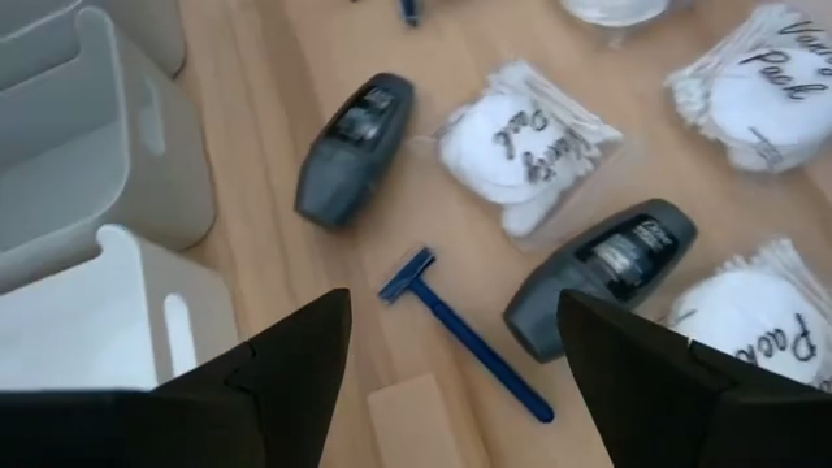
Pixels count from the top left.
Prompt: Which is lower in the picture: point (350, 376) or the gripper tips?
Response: Point (350, 376)

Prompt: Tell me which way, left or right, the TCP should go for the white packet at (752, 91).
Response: Right

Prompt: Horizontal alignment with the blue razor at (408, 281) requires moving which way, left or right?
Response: Left

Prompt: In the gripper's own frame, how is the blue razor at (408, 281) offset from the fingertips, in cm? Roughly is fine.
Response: Left 2 centimetres; down 5 centimetres; forward 13 centimetres

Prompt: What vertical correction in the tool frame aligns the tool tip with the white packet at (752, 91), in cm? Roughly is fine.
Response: Up 5 centimetres

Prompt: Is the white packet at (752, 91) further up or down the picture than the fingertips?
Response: Up

